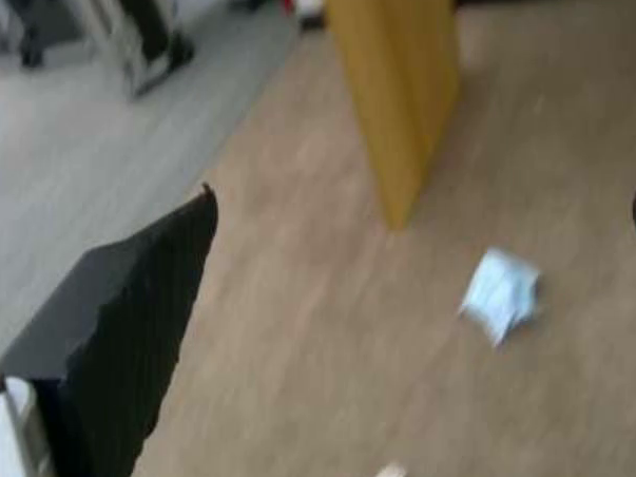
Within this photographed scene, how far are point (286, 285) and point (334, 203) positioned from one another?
0.526 feet

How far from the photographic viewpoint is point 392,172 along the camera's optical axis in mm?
805

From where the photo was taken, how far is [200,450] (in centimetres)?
75.5

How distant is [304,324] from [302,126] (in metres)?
0.483

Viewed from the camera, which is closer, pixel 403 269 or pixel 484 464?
pixel 484 464

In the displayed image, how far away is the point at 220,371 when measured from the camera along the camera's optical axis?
82.7cm

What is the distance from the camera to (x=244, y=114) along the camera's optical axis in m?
1.359

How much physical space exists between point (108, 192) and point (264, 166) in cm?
47.3

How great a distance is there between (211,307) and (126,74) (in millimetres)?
976

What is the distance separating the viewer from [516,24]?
43.48 inches

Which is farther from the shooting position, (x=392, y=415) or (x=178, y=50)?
(x=178, y=50)

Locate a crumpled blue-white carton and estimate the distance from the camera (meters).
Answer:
(501, 306), 0.649 meters

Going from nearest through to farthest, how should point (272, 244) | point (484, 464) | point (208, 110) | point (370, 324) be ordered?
point (484, 464) < point (370, 324) < point (272, 244) < point (208, 110)

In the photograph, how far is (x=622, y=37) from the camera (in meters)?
0.922

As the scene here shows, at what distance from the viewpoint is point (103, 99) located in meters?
1.841

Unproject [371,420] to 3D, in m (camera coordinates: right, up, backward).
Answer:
(0.071, -0.176, -0.663)

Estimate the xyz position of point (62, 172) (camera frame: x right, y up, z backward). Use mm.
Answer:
(-730, 146, -1578)

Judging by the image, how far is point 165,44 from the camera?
1695mm
